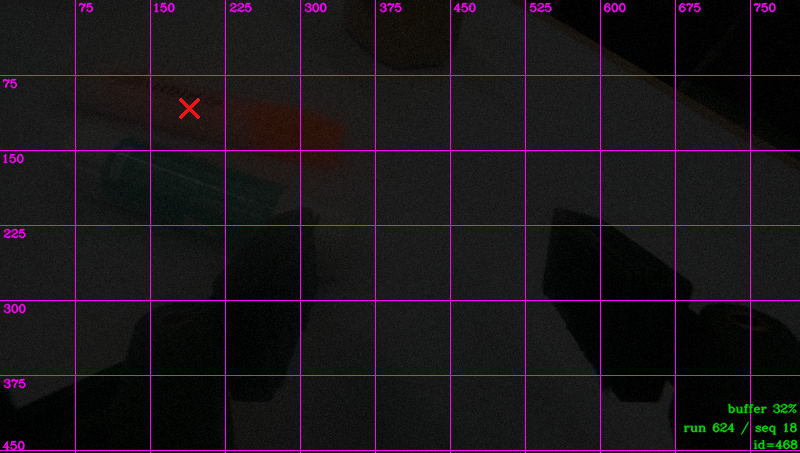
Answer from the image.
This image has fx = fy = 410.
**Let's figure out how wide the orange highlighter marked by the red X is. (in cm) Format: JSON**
{"result_cm": 2.1}

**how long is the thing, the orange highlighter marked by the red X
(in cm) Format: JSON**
{"result_cm": 12.1}

